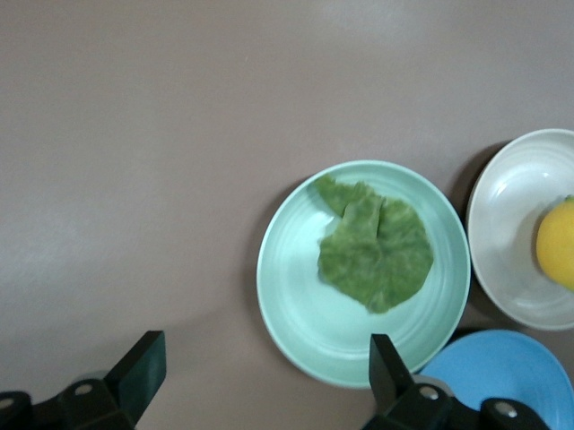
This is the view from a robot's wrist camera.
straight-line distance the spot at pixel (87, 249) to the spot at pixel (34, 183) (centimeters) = 6.7
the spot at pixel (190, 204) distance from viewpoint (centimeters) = 30.1
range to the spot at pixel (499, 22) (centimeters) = 35.7
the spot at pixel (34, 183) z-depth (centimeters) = 27.9
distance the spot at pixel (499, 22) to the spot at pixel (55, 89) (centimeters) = 42.7
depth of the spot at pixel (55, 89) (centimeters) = 28.2
